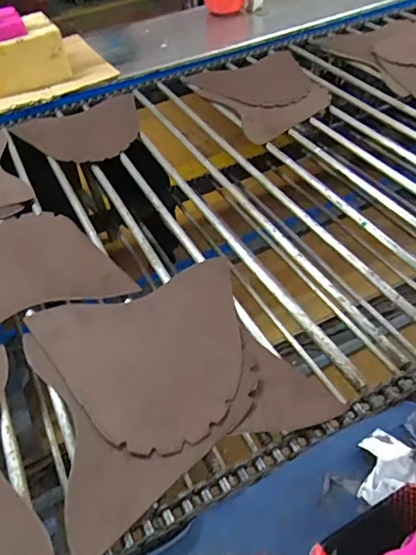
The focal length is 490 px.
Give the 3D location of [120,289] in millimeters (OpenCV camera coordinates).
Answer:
(-113, 15, 628)

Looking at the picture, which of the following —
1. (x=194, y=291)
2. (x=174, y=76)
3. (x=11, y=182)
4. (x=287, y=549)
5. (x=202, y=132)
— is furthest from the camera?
(x=174, y=76)

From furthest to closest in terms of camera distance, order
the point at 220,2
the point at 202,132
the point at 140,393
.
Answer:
the point at 220,2 > the point at 202,132 > the point at 140,393

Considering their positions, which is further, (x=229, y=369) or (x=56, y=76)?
(x=56, y=76)

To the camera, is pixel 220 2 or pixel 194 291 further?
pixel 220 2

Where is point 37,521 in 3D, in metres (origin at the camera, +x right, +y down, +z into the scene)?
(-0.150, 0.214, 0.437)

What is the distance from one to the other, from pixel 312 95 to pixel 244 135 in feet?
0.58

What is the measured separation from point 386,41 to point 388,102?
0.25 m

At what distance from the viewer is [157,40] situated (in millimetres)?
1261

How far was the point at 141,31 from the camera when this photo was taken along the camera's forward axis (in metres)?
1.24

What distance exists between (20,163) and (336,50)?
73.8 centimetres

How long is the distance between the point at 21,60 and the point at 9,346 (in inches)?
25.22

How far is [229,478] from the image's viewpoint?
18.31 inches

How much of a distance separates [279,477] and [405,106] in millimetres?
748

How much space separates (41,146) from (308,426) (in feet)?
2.21

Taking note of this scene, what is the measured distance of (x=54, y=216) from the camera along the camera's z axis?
719mm

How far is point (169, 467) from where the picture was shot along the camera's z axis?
1.530 feet

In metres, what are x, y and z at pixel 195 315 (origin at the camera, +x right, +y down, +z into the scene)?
(-0.016, 0.045, 0.600)

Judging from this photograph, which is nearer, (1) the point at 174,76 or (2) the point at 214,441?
(2) the point at 214,441

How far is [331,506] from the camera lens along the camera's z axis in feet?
1.37

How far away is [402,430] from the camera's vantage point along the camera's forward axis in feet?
1.51

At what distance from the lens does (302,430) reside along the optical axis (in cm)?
49.0

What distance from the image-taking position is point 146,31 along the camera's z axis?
124.1 centimetres
